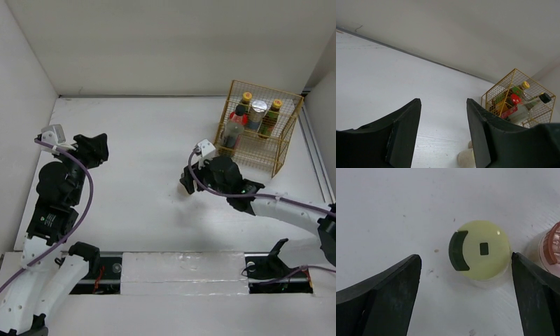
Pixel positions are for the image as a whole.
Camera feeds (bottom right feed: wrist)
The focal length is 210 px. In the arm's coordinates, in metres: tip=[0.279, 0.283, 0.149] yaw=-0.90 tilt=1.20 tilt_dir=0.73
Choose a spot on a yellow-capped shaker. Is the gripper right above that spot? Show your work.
Yellow-capped shaker: at (479, 251)
Spot straight below the gripper: (468, 260)
Gap right in the image ≈ 0.009 m
Gap up in the image ≈ 0.006 m
Image right, in the arm's axes = (cos(yaw), sin(yaw)) = (cos(-0.90), sin(-0.90)) = (0.622, -0.783)
Image up, in the arm's axes = (-sin(yaw), cos(yaw)) = (0.783, 0.622)
Move = gap right · image right + gap up · image up = 0.009 · (0.622, -0.783) + 0.006 · (0.783, 0.622) = (0.010, -0.003) m
New position = tip + move = (0.279, 0.283) + (0.010, -0.003) = (0.289, 0.280) m
Length of the move = √(0.010² + (-0.003)²) = 0.010 m
Lined up (within 0.02 m)? 0.010 < 0.02, so yes
